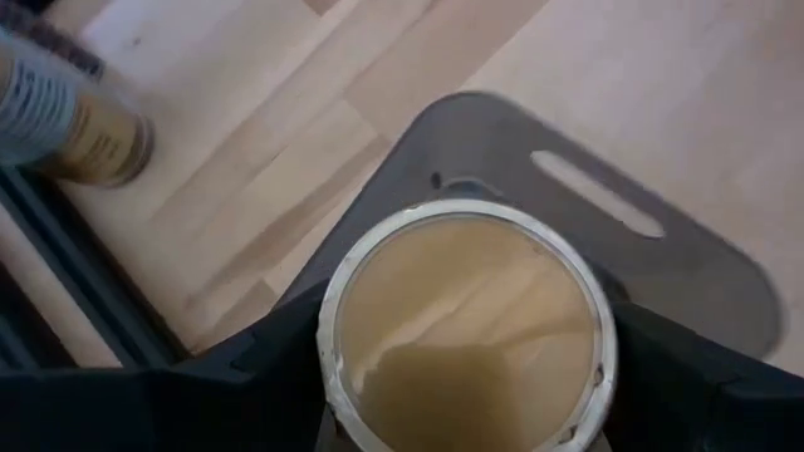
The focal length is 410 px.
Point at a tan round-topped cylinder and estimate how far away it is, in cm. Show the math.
Pixel: (467, 319)
Endpoints: (334, 333), (599, 333)
Apparent span = 599 - 334 = 265 px
Actual span ~ 5.3 cm
Depth = focal length * actual span / apparent span = 410 * 5.3 / 265 = 8.2 cm
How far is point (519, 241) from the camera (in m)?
0.090
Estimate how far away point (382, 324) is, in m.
0.085
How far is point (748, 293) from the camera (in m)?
0.208
